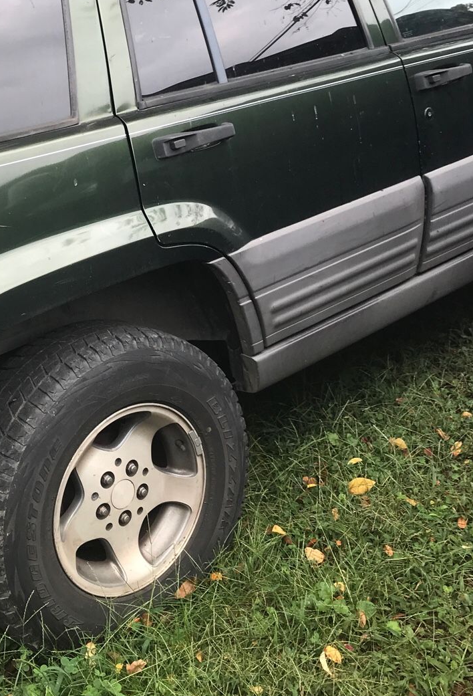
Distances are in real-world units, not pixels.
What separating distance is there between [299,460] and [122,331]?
42.1 inches

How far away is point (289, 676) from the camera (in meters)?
2.40

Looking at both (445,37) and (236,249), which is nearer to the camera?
(236,249)

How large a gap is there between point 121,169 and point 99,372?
0.49 m

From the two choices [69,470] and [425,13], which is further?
[425,13]

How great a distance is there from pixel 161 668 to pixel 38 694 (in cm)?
30

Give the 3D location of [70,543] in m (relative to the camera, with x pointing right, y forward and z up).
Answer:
(-0.41, 2.32, -0.47)

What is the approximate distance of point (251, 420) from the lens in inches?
136

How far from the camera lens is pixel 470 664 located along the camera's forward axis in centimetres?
247

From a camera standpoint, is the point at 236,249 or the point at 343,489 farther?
the point at 343,489

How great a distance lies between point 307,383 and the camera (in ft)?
12.0

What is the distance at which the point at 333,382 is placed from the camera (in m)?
3.64

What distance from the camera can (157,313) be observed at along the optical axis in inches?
104

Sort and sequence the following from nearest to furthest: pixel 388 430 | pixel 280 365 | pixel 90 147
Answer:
pixel 90 147
pixel 280 365
pixel 388 430

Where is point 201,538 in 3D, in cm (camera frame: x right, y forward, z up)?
(-10, 260, -51)

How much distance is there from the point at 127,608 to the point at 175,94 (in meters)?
1.33

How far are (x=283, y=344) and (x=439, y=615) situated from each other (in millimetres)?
820

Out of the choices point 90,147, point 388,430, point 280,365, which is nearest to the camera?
point 90,147

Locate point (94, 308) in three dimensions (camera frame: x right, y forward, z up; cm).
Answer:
(-38, 246, 11)

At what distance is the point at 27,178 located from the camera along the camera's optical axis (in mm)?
2047

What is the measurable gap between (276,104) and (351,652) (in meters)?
1.45

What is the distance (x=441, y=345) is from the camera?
3.88m

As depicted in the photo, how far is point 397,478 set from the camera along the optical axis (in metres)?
3.13
